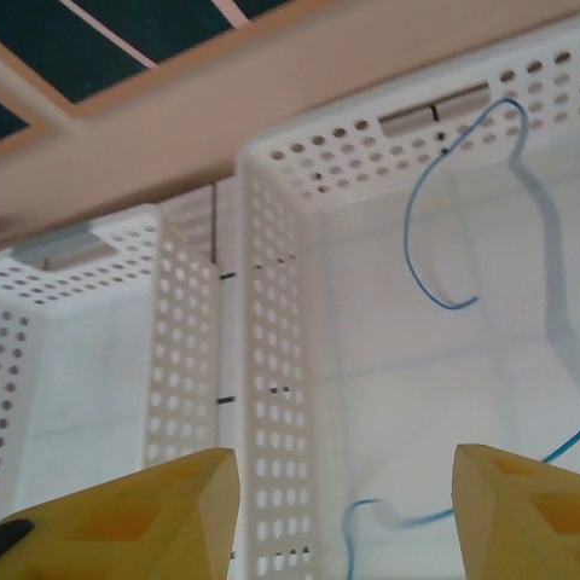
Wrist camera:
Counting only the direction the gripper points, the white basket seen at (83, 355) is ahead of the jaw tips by 27.1 cm.
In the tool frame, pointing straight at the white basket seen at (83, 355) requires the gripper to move down.
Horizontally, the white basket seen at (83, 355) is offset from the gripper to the left.
